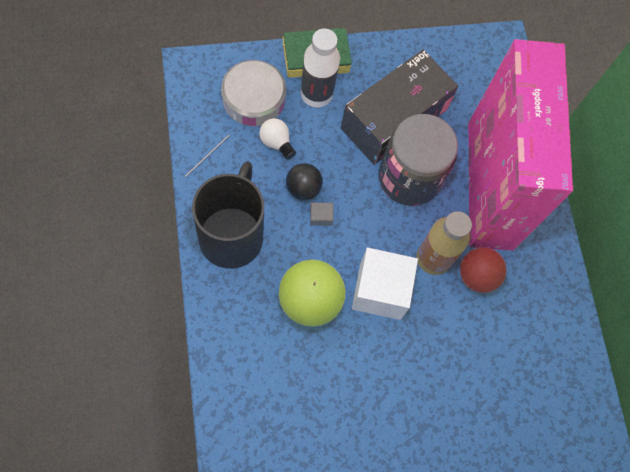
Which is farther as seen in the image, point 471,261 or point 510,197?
point 471,261

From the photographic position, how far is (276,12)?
196.9 centimetres

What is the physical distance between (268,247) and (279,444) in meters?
0.243

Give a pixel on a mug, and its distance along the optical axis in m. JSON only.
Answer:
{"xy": [229, 218], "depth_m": 1.012}

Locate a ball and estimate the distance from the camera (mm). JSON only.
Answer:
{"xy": [304, 182], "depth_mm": 991}

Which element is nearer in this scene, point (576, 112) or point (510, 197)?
point (510, 197)

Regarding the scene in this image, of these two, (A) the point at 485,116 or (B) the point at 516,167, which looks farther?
(A) the point at 485,116

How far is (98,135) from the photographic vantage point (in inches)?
71.92

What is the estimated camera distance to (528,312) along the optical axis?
1.004m

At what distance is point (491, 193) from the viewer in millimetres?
939

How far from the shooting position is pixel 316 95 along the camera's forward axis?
1047 millimetres

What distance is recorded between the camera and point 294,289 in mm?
922

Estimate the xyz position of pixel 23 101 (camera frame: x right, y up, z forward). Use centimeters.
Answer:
(-67.6, 31.3, 184.2)

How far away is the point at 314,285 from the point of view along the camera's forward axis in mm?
916

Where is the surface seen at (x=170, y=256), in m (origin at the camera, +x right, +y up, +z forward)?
(-0.317, -0.046, 1.745)

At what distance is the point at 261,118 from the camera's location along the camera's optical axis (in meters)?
1.038

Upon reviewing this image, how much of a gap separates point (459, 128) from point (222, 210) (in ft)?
1.121

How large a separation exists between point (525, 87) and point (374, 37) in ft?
1.022

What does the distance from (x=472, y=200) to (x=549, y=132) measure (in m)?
0.189
